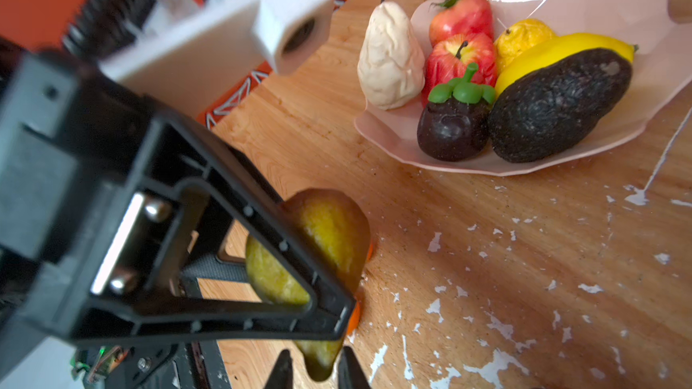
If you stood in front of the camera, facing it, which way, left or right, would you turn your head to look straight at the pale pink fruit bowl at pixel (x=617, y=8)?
left
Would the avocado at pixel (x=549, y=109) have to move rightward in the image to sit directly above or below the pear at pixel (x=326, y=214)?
no
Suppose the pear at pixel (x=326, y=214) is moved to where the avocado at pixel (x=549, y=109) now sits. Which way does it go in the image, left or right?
right
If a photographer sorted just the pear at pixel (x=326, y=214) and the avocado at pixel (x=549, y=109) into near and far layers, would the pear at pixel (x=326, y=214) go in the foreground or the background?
the foreground
